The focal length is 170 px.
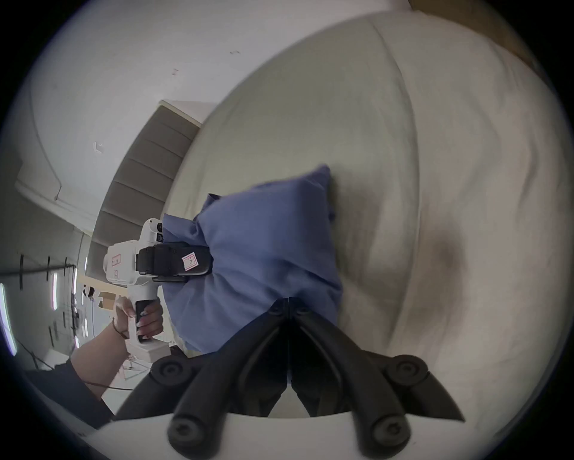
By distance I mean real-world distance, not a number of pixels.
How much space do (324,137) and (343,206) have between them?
0.296ft

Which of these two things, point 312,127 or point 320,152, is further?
point 312,127

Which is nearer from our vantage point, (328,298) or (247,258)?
(328,298)

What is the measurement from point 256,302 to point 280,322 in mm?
50

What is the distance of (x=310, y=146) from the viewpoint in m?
0.177

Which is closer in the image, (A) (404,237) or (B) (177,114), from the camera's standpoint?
(A) (404,237)

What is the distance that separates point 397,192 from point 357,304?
87mm

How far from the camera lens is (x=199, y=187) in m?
0.384

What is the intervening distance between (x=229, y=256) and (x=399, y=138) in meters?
0.186

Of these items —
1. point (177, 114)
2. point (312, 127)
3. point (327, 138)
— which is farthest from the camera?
point (177, 114)

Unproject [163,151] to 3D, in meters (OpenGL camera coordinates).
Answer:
(-0.745, 0.476, -0.779)

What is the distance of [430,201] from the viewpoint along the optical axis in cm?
9.1

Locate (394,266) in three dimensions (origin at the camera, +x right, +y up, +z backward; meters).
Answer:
(0.072, -0.025, -0.097)

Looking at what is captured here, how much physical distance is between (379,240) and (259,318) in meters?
0.093

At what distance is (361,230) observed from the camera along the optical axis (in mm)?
119

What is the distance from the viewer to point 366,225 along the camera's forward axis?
11.7 centimetres

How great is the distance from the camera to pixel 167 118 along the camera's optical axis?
2.560 ft

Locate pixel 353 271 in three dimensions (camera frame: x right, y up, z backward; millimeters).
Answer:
(48, -30, -115)

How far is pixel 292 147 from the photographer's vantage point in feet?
0.645

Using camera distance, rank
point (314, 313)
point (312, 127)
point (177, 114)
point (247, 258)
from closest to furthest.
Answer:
point (314, 313), point (247, 258), point (312, 127), point (177, 114)

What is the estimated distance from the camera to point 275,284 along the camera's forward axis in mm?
117

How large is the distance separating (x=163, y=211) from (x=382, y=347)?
0.992 metres

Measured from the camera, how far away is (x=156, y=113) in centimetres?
71.6
